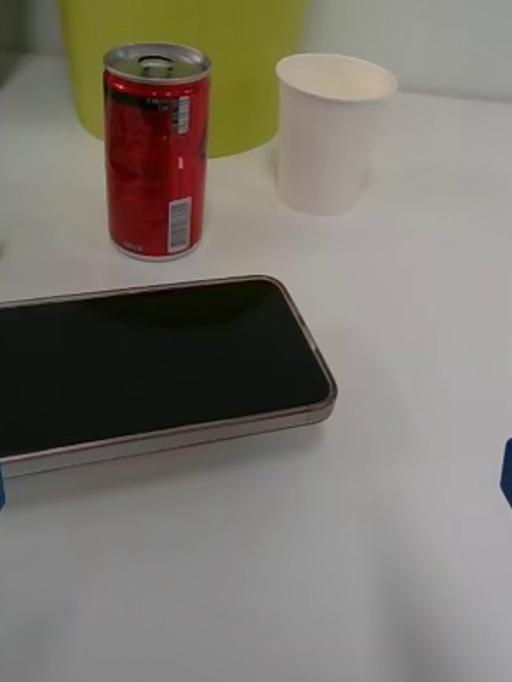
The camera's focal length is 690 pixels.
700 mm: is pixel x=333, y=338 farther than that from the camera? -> no
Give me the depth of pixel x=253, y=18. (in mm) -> It's about 406 mm away.
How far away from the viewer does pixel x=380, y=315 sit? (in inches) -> 14.1 in.
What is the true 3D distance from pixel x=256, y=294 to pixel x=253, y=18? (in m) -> Somewhere around 0.210 m.
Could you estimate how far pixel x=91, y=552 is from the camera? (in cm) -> About 24.6 cm.
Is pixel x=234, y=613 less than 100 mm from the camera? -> no
